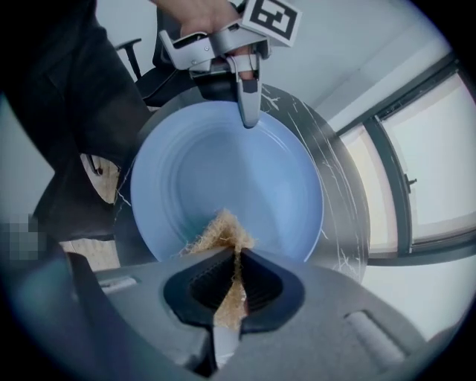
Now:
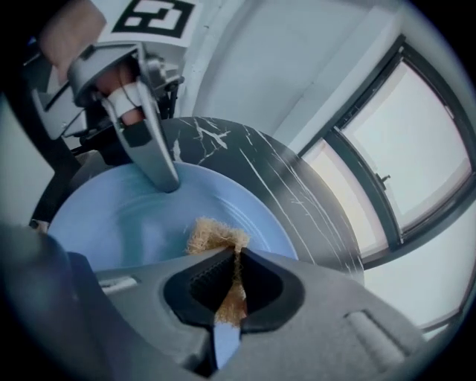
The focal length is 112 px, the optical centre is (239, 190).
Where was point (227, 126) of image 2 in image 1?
[278, 93]
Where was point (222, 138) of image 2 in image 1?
[274, 102]
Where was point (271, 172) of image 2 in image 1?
[311, 139]
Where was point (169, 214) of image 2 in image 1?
[247, 141]
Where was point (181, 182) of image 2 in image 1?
[255, 123]
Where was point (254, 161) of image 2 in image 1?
[299, 125]
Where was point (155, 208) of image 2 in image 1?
[238, 135]
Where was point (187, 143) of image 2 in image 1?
hidden
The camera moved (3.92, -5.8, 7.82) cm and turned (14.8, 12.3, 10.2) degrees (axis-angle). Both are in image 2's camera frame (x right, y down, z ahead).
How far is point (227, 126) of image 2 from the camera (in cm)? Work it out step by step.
Match in image 1: (278, 93)
Lens distortion: too large to triangulate
Depth by eye ≈ 31.3 cm
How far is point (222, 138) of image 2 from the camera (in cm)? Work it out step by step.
Match in image 1: (274, 102)
Lens distortion: too large to triangulate
Depth by eye ≈ 25.2 cm
